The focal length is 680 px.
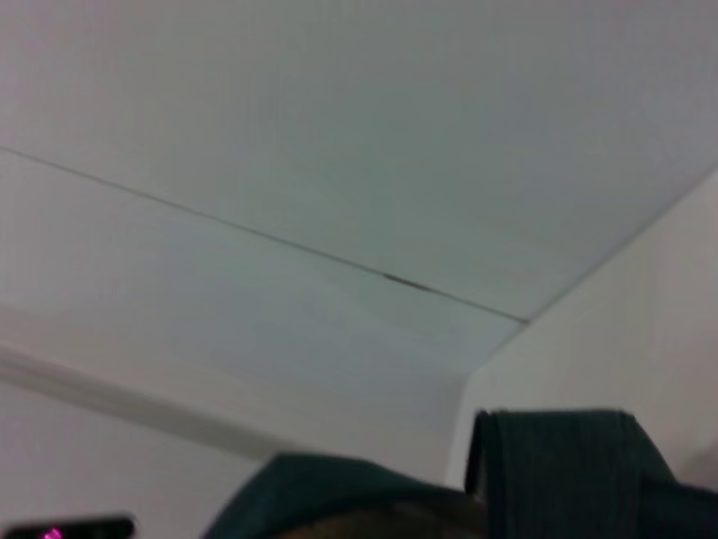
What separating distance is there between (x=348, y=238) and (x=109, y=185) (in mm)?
213

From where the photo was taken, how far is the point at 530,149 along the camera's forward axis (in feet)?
1.470

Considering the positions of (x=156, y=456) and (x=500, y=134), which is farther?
(x=156, y=456)

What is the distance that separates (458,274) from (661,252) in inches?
6.93

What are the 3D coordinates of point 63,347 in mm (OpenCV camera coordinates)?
(-446, 111, 1008)

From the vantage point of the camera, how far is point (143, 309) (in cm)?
81.2

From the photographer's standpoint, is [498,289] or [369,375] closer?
[498,289]

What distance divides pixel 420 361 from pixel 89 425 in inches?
29.70

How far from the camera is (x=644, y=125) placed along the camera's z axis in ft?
1.353

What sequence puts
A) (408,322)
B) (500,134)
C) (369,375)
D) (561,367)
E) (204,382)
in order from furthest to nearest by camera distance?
(204,382), (369,375), (408,322), (561,367), (500,134)

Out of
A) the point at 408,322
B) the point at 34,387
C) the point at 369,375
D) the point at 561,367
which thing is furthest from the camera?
the point at 34,387

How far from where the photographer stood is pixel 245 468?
1.274 m

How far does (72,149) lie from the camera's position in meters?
0.562

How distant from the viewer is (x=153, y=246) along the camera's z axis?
671mm

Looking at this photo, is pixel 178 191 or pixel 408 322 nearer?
pixel 178 191

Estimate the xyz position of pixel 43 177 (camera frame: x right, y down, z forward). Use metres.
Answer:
(-0.287, -0.084, 0.609)

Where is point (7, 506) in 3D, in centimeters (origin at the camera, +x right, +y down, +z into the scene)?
(-62.8, 41.1, 119.7)

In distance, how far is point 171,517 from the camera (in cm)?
124.5

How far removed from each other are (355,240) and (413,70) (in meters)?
0.197

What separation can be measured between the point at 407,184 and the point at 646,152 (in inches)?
6.41

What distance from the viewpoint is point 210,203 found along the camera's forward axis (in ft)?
1.908

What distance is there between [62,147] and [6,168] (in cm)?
8.9

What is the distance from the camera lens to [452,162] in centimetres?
47.3
